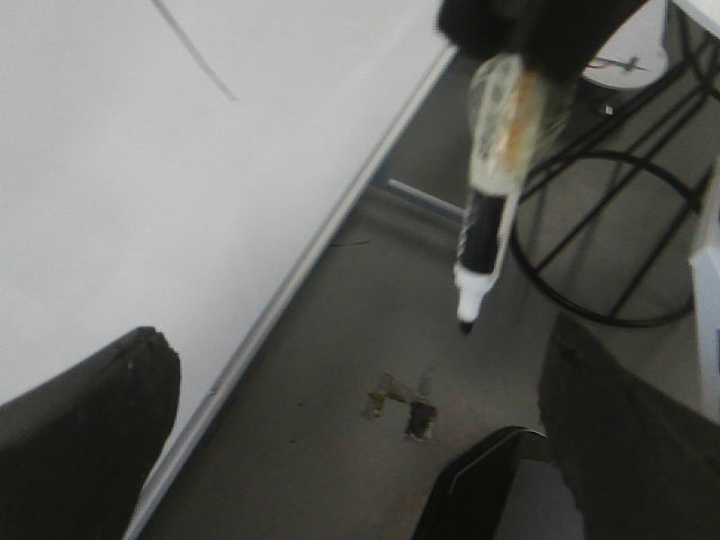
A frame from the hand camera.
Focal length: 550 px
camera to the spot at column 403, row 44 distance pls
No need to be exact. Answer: 22 inches.
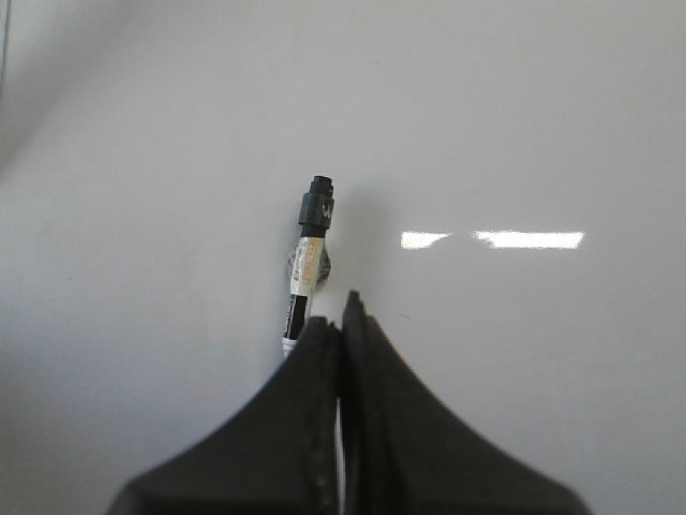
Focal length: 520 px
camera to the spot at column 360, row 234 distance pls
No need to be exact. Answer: 14 inches.
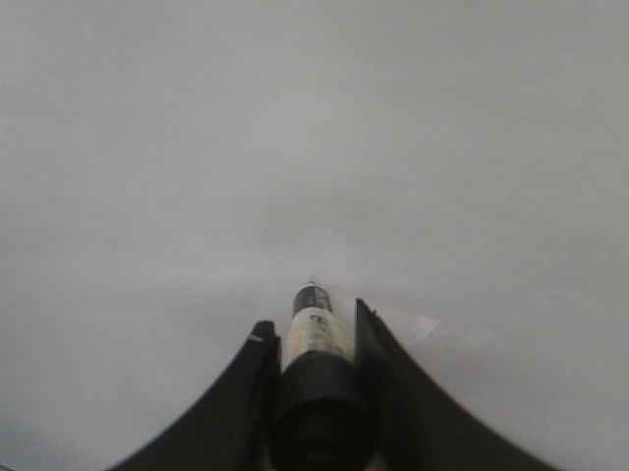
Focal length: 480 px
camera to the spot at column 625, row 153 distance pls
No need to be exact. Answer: 6 inches.
